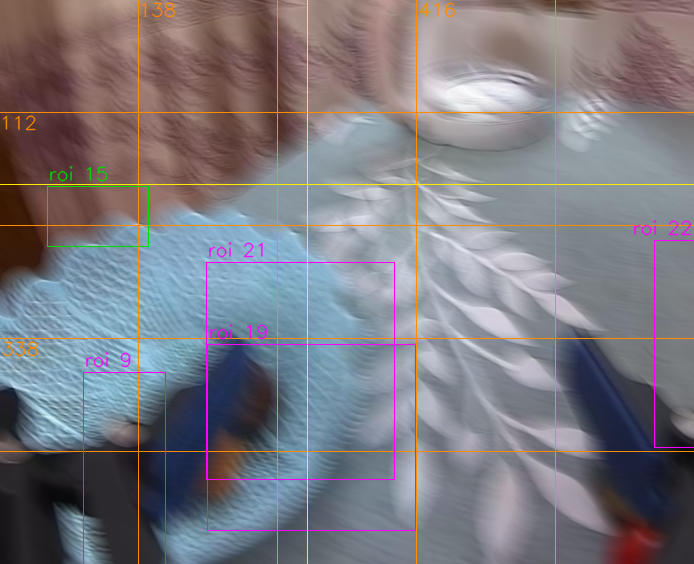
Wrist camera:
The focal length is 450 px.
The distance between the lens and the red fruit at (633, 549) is 12.2 centimeters.
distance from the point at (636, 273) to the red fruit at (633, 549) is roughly 18.7 centimeters
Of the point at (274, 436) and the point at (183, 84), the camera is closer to the point at (274, 436).
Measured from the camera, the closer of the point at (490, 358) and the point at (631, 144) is the point at (490, 358).
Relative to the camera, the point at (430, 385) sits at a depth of 22.5 centimeters.
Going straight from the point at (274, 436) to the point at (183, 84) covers 73.8 centimeters.
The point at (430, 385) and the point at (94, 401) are 19.5 centimeters apart.
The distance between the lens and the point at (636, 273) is 24.7 centimeters.
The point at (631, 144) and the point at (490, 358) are 29.6 centimeters apart.
